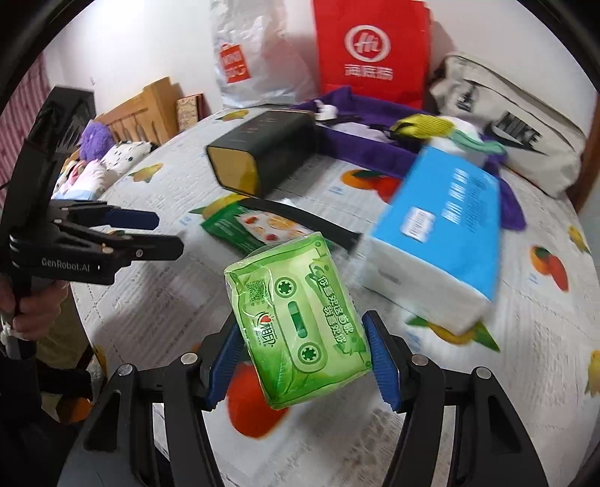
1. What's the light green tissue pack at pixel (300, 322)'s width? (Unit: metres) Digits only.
0.052
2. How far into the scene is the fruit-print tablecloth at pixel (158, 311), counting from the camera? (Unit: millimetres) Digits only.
168
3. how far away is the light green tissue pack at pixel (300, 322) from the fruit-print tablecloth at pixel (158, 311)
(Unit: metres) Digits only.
0.146
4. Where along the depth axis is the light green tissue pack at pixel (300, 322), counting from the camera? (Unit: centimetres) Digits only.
9.7
